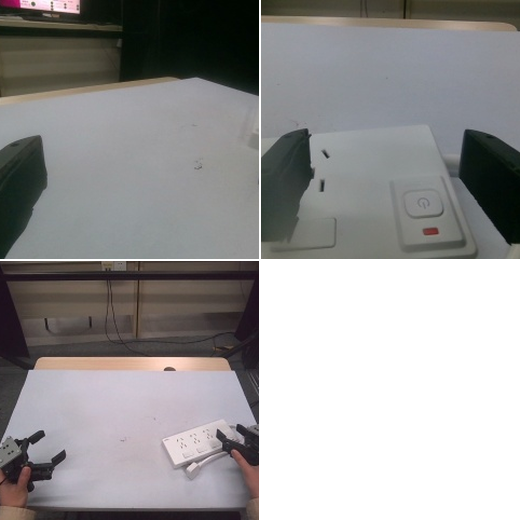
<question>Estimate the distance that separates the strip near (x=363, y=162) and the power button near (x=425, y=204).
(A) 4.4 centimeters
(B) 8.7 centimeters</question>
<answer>(A) 4.4 centimeters</answer>
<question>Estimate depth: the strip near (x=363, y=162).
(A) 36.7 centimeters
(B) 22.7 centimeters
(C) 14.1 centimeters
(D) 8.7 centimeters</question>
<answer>(C) 14.1 centimeters</answer>
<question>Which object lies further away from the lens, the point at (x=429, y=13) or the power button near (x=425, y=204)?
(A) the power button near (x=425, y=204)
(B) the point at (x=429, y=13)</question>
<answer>(B) the point at (x=429, y=13)</answer>
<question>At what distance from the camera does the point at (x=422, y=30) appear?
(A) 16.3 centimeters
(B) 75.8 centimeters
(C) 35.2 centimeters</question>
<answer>(C) 35.2 centimeters</answer>
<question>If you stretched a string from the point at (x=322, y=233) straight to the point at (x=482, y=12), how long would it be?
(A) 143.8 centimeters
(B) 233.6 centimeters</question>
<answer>(A) 143.8 centimeters</answer>
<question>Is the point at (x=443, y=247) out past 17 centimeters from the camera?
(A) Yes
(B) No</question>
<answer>(B) No</answer>
